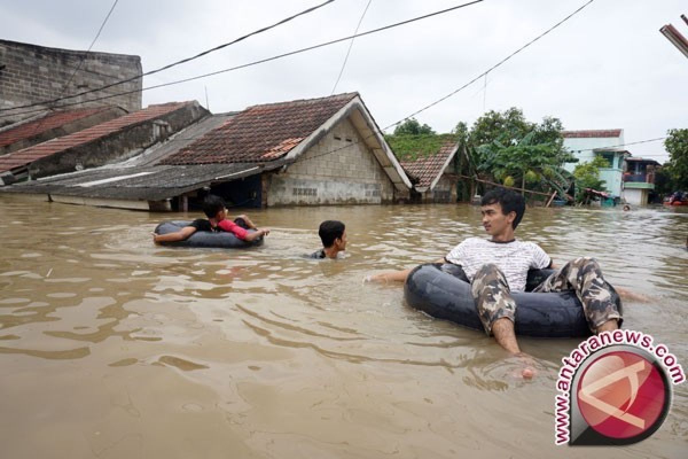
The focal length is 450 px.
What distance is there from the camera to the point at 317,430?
182 cm

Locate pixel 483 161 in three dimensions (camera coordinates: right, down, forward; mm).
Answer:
(8343, -4077, 26938)

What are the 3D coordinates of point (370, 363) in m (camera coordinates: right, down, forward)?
(0.14, 0.74, 2.49)

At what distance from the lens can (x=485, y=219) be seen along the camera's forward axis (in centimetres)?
347

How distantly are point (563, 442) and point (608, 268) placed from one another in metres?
4.83

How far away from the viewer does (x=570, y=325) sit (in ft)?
9.49

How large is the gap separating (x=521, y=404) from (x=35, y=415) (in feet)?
6.89

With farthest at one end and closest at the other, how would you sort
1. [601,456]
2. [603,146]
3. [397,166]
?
[603,146]
[397,166]
[601,456]

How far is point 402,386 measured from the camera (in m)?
2.22

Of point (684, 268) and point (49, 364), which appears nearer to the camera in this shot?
point (49, 364)

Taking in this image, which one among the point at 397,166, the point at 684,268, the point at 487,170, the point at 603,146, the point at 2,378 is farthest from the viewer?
the point at 603,146

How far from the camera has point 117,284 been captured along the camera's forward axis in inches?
154

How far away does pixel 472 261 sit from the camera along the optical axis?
139 inches

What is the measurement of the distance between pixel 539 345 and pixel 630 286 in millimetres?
2589

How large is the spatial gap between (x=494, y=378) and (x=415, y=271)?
1424 mm

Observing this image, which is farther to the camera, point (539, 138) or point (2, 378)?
point (539, 138)

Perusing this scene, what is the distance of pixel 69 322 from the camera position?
292 centimetres

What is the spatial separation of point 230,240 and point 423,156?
55.3 ft

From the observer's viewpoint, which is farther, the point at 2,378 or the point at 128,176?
the point at 128,176

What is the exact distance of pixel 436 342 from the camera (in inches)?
113

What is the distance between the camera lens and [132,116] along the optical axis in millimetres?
19312

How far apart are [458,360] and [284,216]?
9.14 m

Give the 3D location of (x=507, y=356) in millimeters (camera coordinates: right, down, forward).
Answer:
(964, 744, 2643)
